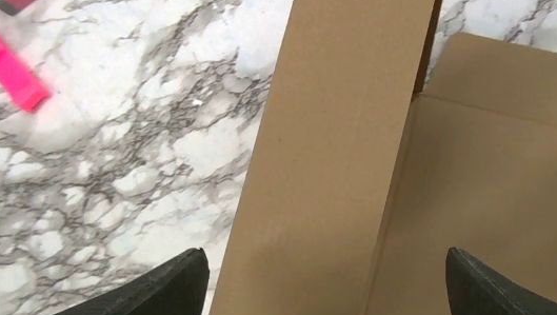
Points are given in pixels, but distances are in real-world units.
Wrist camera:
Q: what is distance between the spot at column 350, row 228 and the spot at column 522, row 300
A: 3.7 in
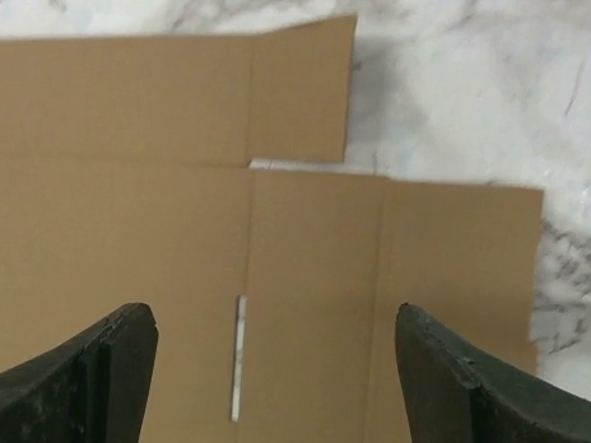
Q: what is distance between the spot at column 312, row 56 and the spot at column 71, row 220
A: 5.8 in
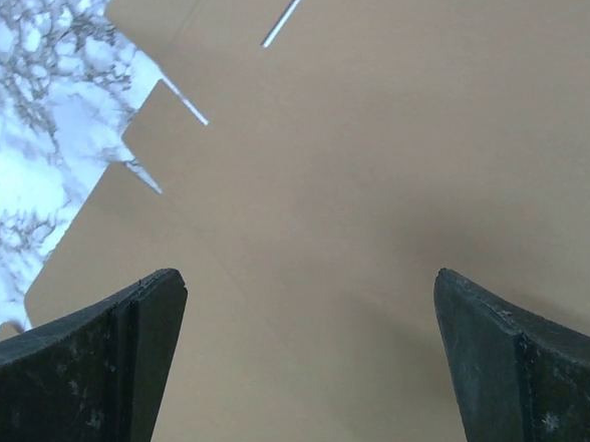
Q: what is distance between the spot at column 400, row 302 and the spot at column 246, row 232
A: 4.1 in
